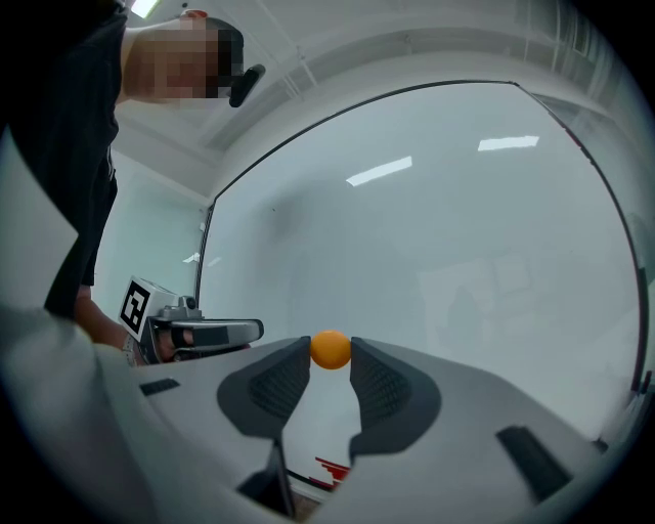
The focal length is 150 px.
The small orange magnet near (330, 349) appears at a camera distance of 9.8 cm.
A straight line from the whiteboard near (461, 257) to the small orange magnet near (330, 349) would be 19.3 cm long.
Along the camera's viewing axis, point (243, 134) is 170.4 cm out.
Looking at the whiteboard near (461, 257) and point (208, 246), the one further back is point (208, 246).
